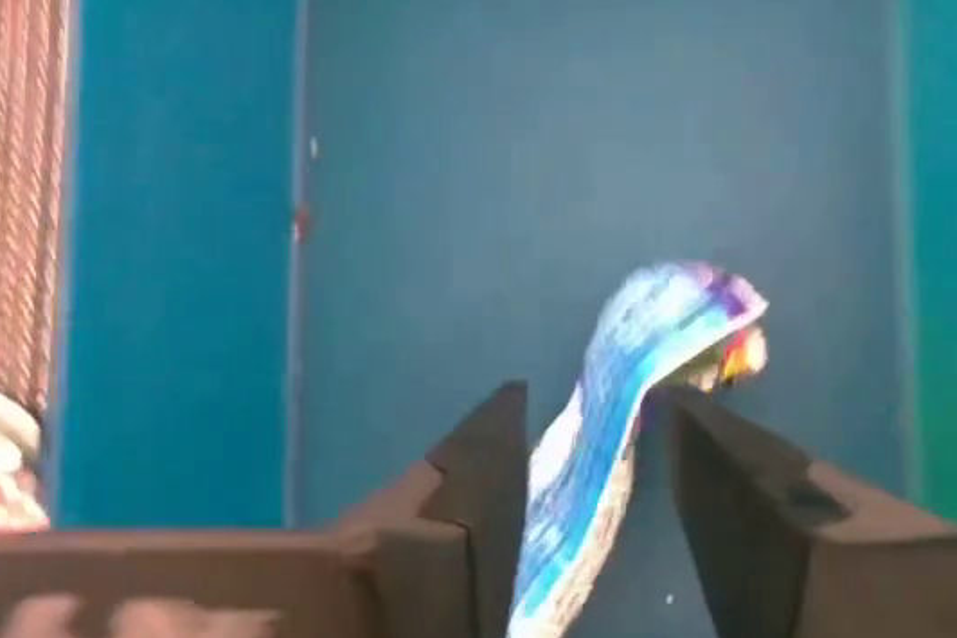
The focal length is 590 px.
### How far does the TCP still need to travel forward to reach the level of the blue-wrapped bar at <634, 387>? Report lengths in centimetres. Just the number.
1

